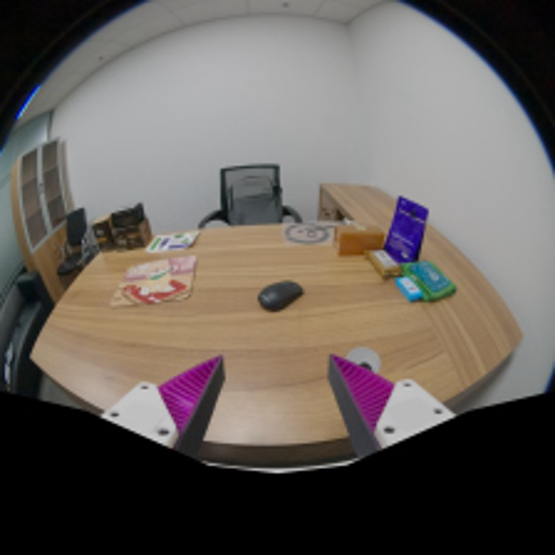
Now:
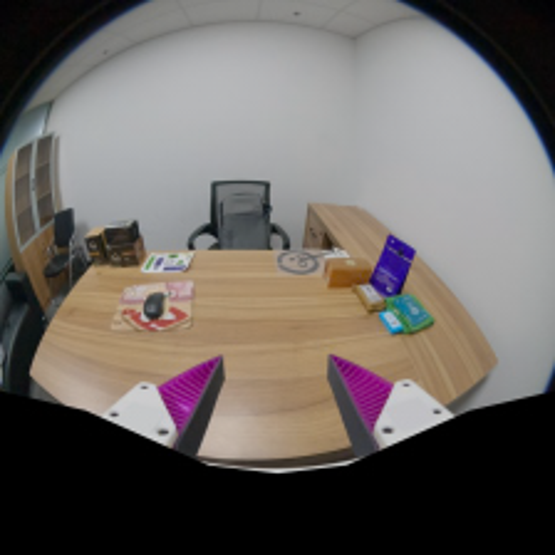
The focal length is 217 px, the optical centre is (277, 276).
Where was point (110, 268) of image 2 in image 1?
[116, 253]
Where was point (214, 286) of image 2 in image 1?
[217, 258]
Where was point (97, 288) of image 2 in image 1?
[103, 271]
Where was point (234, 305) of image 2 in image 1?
[236, 275]
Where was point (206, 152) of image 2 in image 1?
[213, 141]
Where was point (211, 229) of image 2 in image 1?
[222, 214]
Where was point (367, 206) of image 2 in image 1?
[380, 184]
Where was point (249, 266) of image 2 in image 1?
[255, 239]
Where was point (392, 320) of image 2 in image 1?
[410, 286]
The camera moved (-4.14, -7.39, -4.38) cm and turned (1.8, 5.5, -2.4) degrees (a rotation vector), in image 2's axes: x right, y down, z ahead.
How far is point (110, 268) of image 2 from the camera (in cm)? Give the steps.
Same point in image 1: (116, 253)
Lens distortion: too large to triangulate
Depth ≈ 68.8 cm
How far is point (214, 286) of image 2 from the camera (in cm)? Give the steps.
Same point in image 1: (217, 258)
Lens distortion: small
With the camera's turn undone = (217, 258) rotated by (-1.8, -5.5, 2.4) degrees = (195, 261)
Shift in y = 261 − 286 = -25 px
Pixels from centre = 261 − 276 = -15 px
Depth = (focal length × move down − pixels from centre × move ahead) / shift = (217 × (-7.39) − (-15) × (-4.38)) / (-25) = (-1603.63 − 65.7) / (-25) = -1669.33 / (-25) = 66.8 cm
